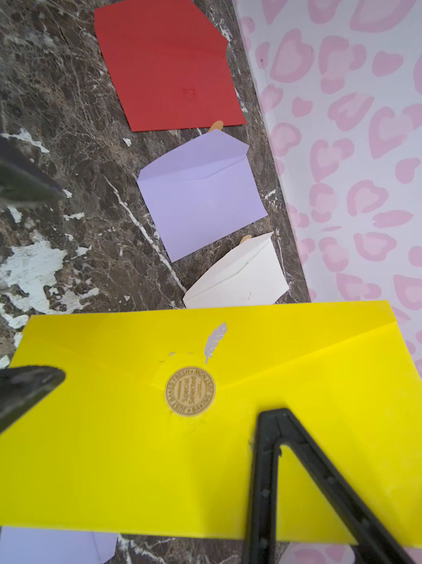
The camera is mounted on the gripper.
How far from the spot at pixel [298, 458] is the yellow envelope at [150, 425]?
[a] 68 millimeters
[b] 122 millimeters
[a] 68 millimeters
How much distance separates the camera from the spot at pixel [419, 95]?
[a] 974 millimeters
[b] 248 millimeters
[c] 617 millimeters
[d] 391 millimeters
[d] 391 millimeters
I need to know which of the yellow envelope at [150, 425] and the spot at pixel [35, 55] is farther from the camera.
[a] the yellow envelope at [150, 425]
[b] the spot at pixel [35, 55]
[b] the spot at pixel [35, 55]
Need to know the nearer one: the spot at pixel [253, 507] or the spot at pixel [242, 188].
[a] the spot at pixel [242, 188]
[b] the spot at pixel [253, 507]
[b] the spot at pixel [253, 507]
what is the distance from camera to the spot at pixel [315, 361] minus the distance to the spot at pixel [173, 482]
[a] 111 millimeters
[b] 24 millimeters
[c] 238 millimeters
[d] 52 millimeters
[b] 24 millimeters
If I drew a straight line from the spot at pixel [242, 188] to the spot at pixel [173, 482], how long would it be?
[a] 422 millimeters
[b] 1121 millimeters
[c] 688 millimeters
[a] 422 millimeters
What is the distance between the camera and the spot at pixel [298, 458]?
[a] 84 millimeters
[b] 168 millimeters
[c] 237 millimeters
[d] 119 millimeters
[d] 119 millimeters
